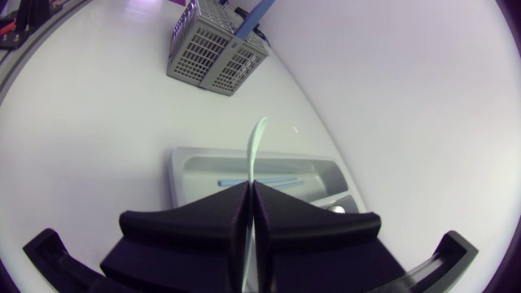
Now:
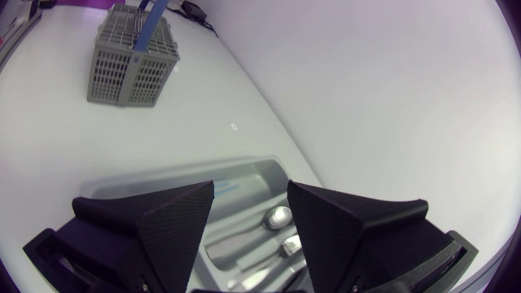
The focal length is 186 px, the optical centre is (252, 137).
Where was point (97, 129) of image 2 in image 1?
[179, 102]
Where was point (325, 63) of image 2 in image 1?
[373, 83]
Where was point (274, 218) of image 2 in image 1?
hidden
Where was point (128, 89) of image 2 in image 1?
[216, 72]
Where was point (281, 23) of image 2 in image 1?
[334, 40]
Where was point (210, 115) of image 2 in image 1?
[276, 114]
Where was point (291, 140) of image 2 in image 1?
[337, 151]
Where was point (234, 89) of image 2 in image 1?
[291, 95]
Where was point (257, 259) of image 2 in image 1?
hidden
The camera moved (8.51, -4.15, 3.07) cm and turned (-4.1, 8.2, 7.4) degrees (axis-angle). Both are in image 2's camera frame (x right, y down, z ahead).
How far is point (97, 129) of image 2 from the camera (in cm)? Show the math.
Same point in image 1: (179, 102)
Lens distortion: too large to triangulate
Depth by eye ≈ 21.4 cm
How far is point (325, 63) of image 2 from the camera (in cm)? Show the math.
Same point in image 1: (373, 83)
Lens distortion: too large to triangulate
Depth by eye ≈ 58.1 cm
